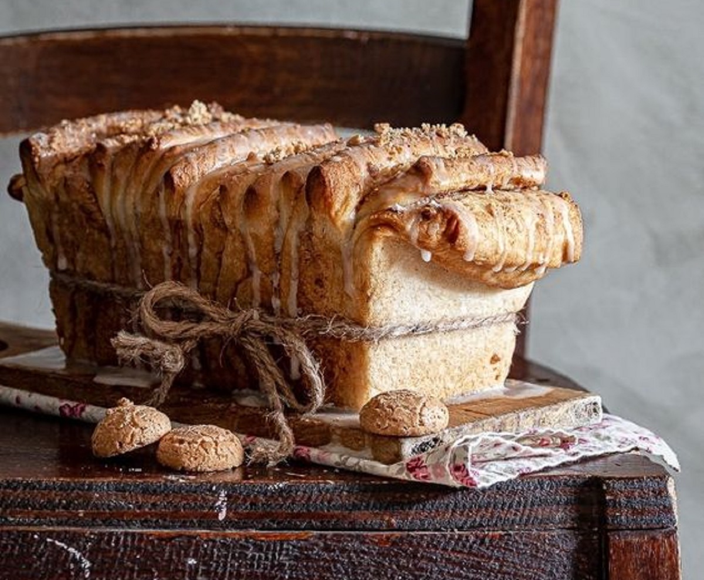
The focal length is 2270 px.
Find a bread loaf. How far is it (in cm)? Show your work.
Location: (298, 241)
Edge pixels: (14, 194), (576, 258)
Apparent size = sqrt((576 - 14)^2 + (258 - 194)^2) = 566 px
Physical size ≈ 24.0 cm
Depth = focal length * physical size / apparent size = 2270 * 24.0 / 566 = 96.3 cm
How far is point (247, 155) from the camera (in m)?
0.997
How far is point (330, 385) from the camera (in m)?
0.948
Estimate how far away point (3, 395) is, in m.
1.012
